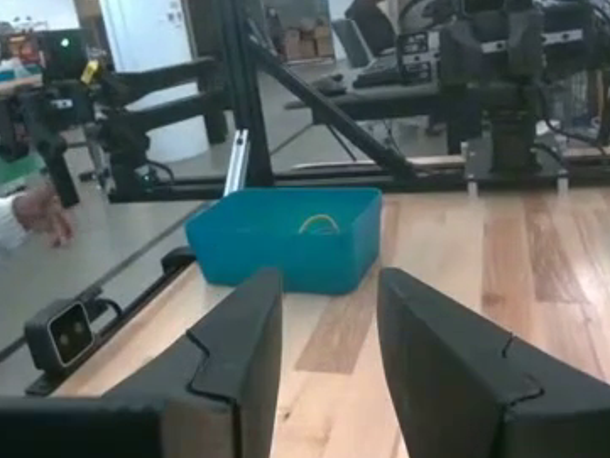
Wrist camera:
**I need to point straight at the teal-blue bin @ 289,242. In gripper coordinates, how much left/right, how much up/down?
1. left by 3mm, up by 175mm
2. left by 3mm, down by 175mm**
2

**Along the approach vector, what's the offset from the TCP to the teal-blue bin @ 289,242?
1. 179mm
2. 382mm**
2

